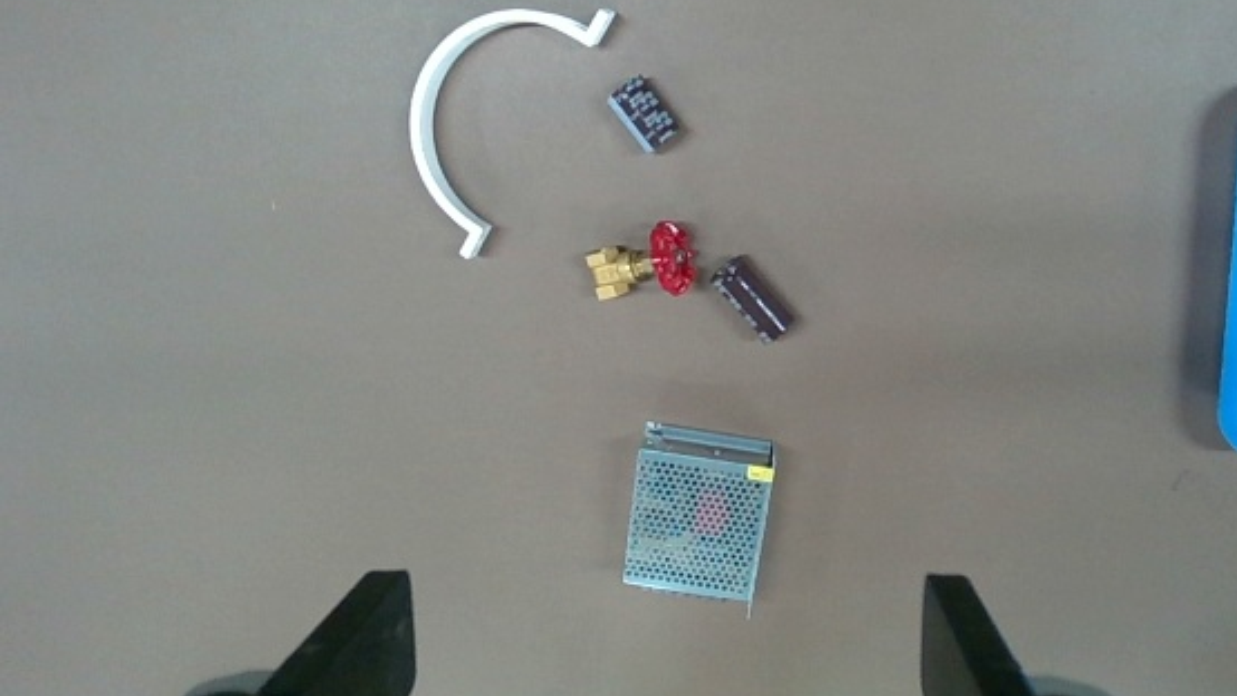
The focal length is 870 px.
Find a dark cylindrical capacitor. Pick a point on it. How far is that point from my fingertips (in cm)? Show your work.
Where the fingertips would meet: pixel (667, 622), depth ≈ 16.4 cm
Dark cylindrical capacitor: pixel (753, 297), depth ≈ 61.7 cm
Ahead = object depth - fingertip depth = 61.7 - 16.4 = 45.3 cm
Right of the fingertips ≈ 3.3 cm
Down from the fingertips ≈ -6.0 cm
Straight-line distance = √(ahead² + right² + down²) = √(45.3² + 3.3² + (-6.0)²) = 45.8 cm
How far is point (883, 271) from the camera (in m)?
0.63
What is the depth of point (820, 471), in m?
0.66
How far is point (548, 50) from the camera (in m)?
0.60
